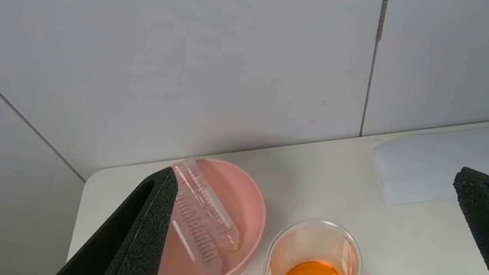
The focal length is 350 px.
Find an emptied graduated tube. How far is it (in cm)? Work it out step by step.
Pixel: (219, 225)
Edge pixels: (180, 162), (234, 250)
Span in pixels = √((234 − 180)² + (250 − 162)²) = 103 px
True span ≈ 11.8 cm
Distance = focal length × true span / span in pixels = 350 × 11.8 / 103 = 40.1 cm
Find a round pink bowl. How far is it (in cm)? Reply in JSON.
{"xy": [234, 185], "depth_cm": 41.2}
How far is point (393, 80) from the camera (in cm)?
42.4
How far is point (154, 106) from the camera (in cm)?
41.1
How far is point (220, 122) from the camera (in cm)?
44.8
